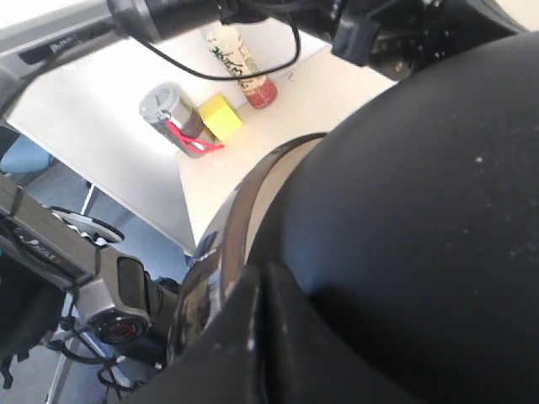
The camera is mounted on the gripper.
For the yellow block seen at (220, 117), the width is 0.054 meters.
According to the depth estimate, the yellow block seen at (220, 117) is 0.744 meters from the camera.
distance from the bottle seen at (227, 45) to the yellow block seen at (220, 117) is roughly 0.133 meters
